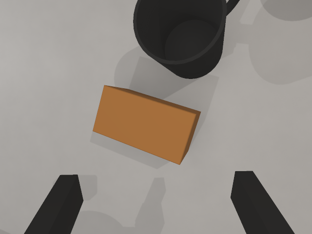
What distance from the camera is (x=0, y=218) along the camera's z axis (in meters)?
0.389

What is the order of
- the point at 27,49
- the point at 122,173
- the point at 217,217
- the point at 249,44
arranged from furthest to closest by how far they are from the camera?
the point at 27,49
the point at 122,173
the point at 217,217
the point at 249,44

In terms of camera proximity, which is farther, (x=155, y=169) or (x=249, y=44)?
(x=155, y=169)

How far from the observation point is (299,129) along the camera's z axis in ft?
0.786

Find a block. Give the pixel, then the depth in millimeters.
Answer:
(146, 123), 221 millimeters

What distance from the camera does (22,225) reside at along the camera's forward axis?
374mm

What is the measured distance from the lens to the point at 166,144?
0.216m

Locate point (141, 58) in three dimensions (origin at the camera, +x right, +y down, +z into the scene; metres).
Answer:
(-0.021, -0.082, 0.289)

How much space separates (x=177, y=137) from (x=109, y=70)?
158 millimetres

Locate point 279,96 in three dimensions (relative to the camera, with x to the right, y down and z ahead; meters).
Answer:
(0.147, -0.025, 0.243)

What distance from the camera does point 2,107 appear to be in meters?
0.370

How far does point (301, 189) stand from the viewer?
243mm

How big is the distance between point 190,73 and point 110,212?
0.800 ft

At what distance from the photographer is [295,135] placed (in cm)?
24.1

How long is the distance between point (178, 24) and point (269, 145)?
0.190 meters

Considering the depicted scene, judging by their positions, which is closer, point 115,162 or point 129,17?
point 129,17

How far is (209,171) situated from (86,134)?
0.192 m

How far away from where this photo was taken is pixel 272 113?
24.7cm

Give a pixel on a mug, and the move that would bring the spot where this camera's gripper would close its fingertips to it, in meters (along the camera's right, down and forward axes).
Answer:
(183, 33), offset (0.035, -0.153, 0.137)
